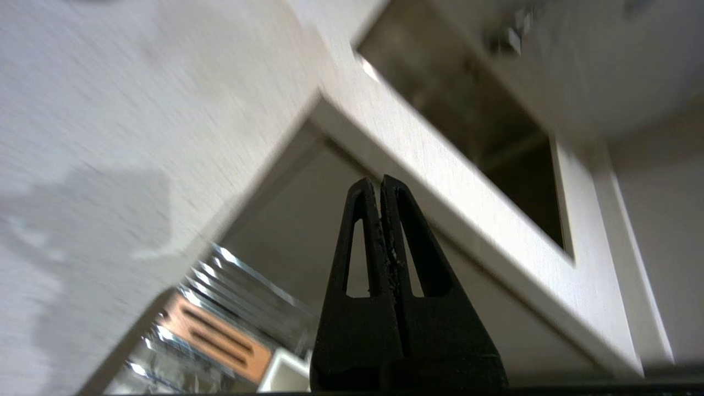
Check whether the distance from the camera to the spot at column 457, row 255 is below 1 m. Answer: Yes.
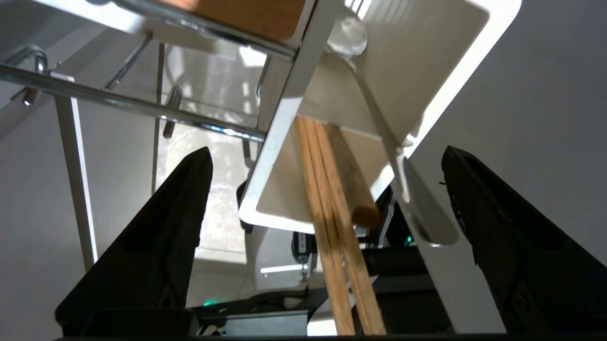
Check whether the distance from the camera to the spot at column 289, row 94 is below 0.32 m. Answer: Yes.
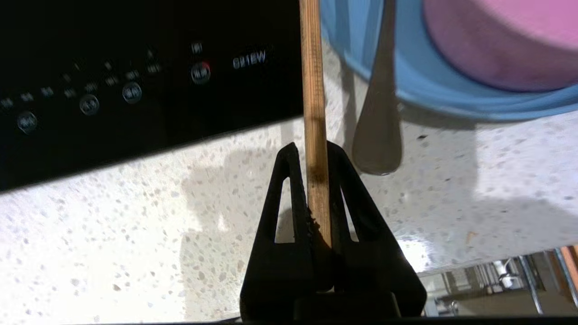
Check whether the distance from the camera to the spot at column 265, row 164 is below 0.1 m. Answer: No.
